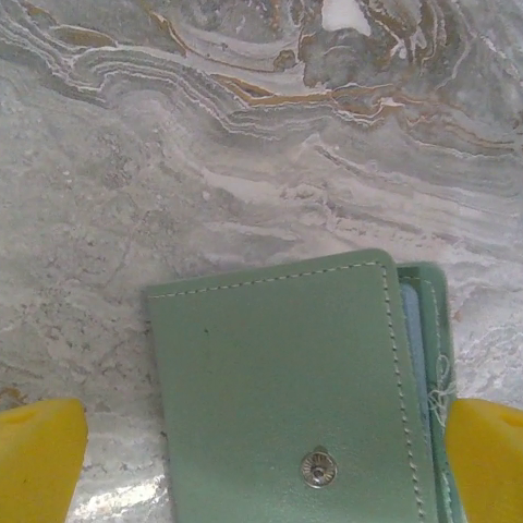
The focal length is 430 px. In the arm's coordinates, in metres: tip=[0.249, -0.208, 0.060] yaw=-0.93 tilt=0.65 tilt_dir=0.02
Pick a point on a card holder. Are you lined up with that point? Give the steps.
Card holder: pixel (287, 369)
Going straight down, the gripper lands at: (236, 403)
Offset right in the picture ≈ 0.011 m
Offset up in the picture ≈ 0.009 m
Picture right, in the arm's axes = (cos(yaw), sin(yaw)) = (cos(-0.93), sin(-0.93)) = (0.598, -0.802)
Picture up, in the arm's axes = (-sin(yaw), cos(yaw)) = (0.802, 0.598)
Move = offset right * picture right + offset up * picture up = 0.011 * (0.598, -0.802) + 0.009 * (0.802, 0.598) = (0.014, -0.003) m
Target = tip + move = (0.249, -0.208) + (0.014, -0.003) = (0.263, -0.211) m
Distance to move = sqrt(0.014^2 + (-0.003)^2) = 0.014 m
Lined up (within 0.02 m)? 0.014 < 0.02, so yes
